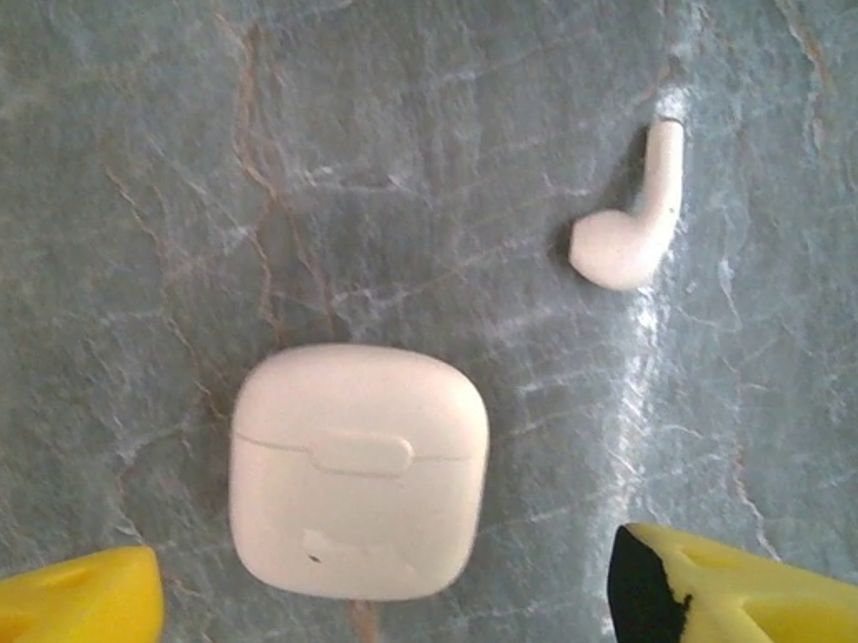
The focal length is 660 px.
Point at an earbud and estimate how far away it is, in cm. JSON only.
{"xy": [617, 245], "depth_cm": 11.9}
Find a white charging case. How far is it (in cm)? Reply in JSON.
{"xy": [360, 442], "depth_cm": 10.8}
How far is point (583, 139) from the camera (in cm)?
12.5
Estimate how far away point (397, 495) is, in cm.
11.0
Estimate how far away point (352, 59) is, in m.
0.122
